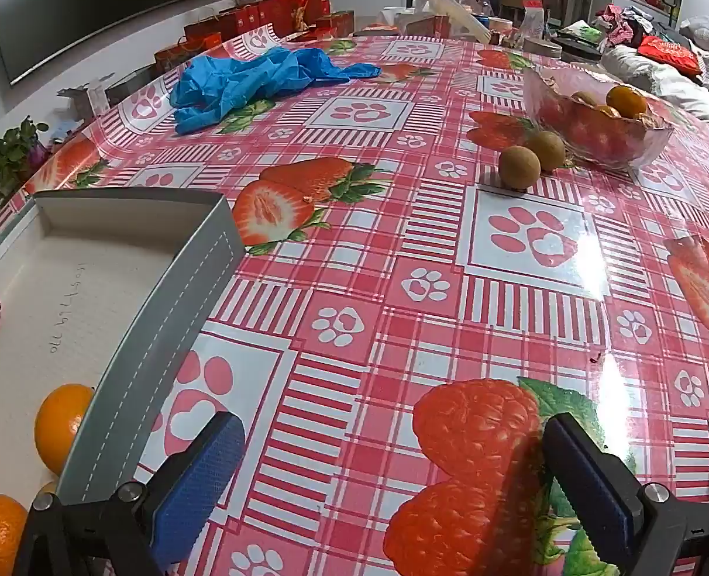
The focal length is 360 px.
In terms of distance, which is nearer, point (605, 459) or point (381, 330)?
point (605, 459)

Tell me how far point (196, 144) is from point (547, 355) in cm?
29.0

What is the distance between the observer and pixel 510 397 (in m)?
0.114

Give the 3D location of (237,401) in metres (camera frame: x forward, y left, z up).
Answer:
(0.122, 0.043, -0.040)

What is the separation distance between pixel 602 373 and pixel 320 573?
0.409ft

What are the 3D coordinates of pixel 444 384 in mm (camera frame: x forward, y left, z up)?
(120, -31, -34)

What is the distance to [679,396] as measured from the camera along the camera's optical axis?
101mm

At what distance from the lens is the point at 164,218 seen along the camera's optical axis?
171 millimetres

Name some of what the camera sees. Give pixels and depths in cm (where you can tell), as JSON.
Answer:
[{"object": "grey tray", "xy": [168, 322], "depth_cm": 12.3}, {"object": "glass bowl", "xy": [595, 138]}]

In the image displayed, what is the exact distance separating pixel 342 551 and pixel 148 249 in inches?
6.80

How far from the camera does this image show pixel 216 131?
0.277 m

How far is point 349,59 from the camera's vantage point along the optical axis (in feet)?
1.298

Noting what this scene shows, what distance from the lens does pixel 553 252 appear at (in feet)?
0.515

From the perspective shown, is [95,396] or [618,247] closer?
[95,396]

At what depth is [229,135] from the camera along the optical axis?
26.6 cm

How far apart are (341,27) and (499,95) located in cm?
257.2

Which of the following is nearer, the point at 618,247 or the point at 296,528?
the point at 296,528

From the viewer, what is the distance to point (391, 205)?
0.609 ft
